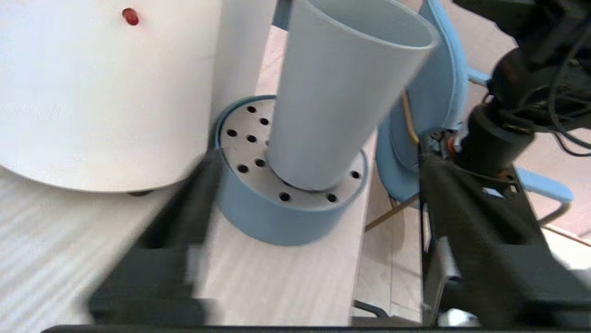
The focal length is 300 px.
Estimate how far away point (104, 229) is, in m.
0.21
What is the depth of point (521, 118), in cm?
35.8
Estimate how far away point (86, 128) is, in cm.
17.3
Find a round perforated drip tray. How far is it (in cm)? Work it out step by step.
Pixel: (282, 214)
Edge pixels: (216, 138), (340, 215)
Span in the image = sqrt((340 - 216)^2 + (215 - 138)^2) = 146 px
Physical span ≈ 10.8 cm
Distance from the camera = focal length * physical span / span in the image = 300 * 10.8 / 146 = 22.2 cm
